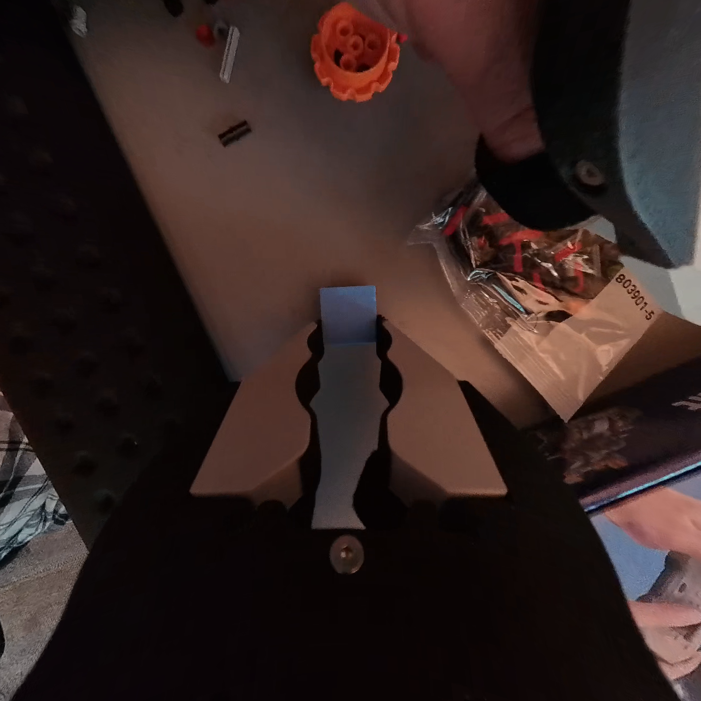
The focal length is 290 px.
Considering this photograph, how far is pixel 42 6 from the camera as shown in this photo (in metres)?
0.134

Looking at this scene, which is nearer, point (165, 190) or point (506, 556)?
point (506, 556)

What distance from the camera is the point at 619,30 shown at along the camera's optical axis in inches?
1.37

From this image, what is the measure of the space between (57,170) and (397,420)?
0.182m

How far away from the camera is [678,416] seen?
12.2cm

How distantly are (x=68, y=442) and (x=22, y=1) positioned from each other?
7.79 inches

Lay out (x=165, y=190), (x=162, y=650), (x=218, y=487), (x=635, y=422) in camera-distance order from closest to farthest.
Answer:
(x=162, y=650) < (x=218, y=487) < (x=635, y=422) < (x=165, y=190)

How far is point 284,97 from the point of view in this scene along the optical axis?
146 millimetres

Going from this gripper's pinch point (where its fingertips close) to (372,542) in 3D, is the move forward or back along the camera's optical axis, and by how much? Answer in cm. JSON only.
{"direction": "back", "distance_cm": 10.1}

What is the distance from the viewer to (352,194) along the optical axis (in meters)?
0.151

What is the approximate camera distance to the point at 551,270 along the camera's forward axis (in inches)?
5.85

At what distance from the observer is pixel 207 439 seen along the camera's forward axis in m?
0.074

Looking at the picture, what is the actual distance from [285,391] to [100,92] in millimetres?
182

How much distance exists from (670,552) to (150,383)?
22.1 centimetres

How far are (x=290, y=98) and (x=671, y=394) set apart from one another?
0.230 metres

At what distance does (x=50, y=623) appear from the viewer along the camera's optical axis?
0.954 metres

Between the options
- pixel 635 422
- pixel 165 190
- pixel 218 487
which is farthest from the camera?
pixel 165 190

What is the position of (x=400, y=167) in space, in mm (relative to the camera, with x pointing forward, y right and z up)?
(149, 25, 93)

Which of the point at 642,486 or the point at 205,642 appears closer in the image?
the point at 205,642

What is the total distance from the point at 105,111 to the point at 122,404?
145mm

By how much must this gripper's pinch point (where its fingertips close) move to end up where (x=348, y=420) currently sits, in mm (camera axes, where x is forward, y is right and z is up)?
(10, -1, -53)

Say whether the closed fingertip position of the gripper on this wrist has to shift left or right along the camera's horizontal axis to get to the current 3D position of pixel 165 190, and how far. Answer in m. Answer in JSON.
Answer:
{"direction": "left", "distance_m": 0.095}

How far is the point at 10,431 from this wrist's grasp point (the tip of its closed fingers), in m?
0.251

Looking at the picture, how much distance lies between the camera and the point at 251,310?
15.6 cm

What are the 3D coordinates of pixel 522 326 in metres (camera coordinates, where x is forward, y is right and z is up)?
(0.150, 0.088, 0.012)

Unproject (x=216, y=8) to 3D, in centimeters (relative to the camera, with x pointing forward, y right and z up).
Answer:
(14.1, -6.5, 16.5)
